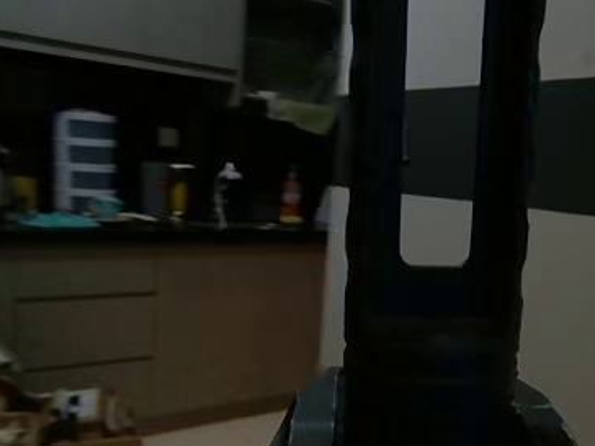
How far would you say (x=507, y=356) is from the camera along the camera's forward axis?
7.9 centimetres

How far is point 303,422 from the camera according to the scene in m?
0.081

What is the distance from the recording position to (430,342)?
0.076 meters

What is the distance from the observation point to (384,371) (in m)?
0.077

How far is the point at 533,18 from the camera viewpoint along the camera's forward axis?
0.075 meters

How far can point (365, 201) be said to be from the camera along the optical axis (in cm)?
7.7

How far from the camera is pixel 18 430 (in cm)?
133.2

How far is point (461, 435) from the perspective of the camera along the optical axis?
0.078 meters
